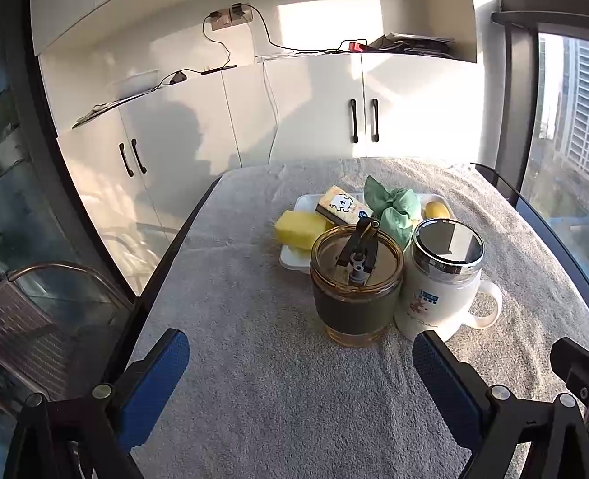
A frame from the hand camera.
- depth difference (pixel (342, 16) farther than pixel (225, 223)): 12.0 in
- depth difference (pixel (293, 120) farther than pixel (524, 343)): 20.0 in
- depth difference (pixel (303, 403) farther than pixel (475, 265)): 1.4 in
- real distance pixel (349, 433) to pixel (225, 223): 16.7 in
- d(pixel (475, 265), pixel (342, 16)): 43.6 in
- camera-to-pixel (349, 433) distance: 8.3 in
